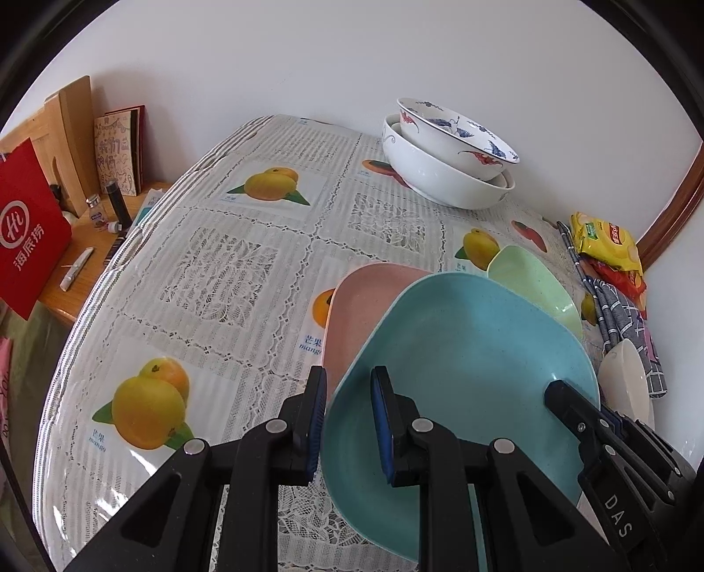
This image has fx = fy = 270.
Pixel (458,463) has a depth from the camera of 6 cm.
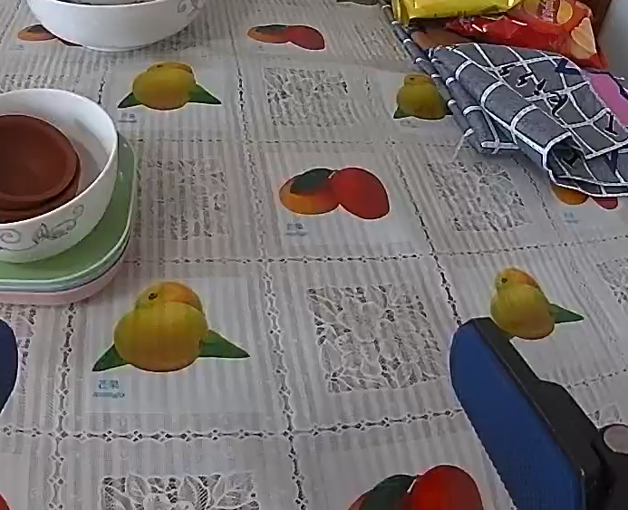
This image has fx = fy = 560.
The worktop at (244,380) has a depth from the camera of 31 cm.
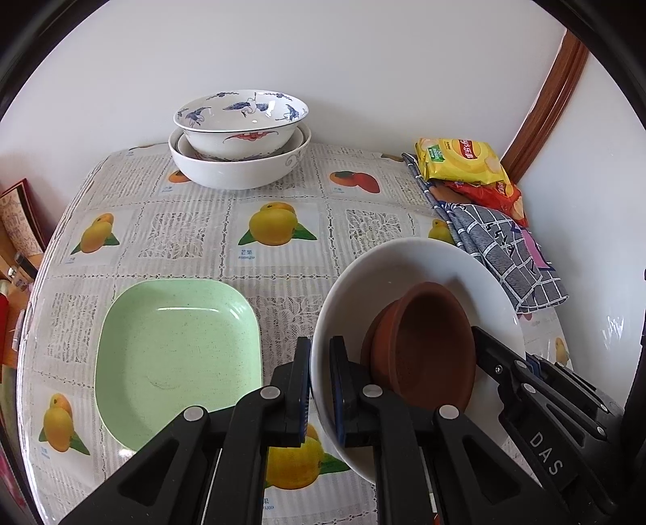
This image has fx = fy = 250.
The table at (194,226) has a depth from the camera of 26 cm.
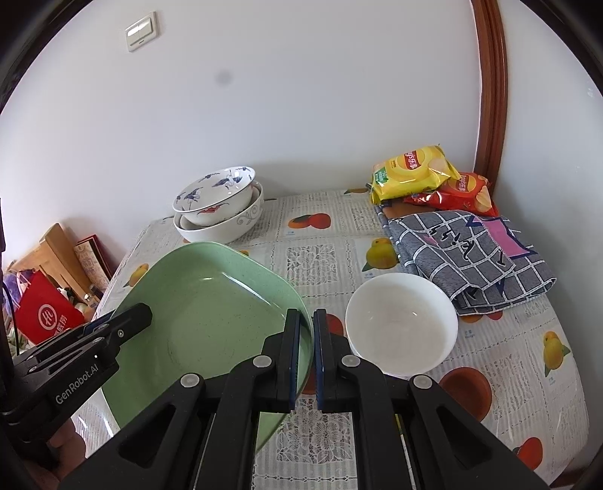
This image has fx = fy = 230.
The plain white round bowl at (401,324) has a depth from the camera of 27 cm.
